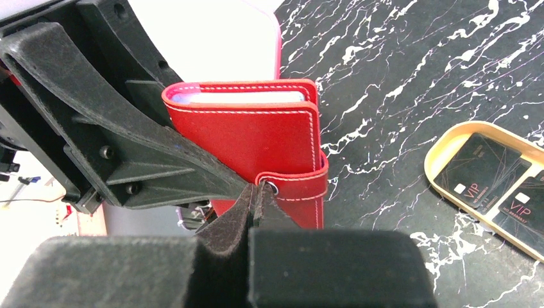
<question>Say how far the surface at (49, 73) is from the surface at (130, 176).</question>
<answer>approx. 2.4 in</answer>
<question>Say how far the surface at (282, 17) is from the surface at (142, 71).</question>
<answer>approx. 23.2 in</answer>
<question>Say how far the surface at (305, 243) is from the surface at (83, 210).</question>
<answer>approx. 6.4 in</answer>
<question>So is the surface at (83, 210) further from the camera than 10 in, would you say?</question>
<answer>nope</answer>
<question>Which is further into the scene, the surface at (436, 74) or the surface at (142, 71)?</question>
<answer>the surface at (436, 74)</answer>
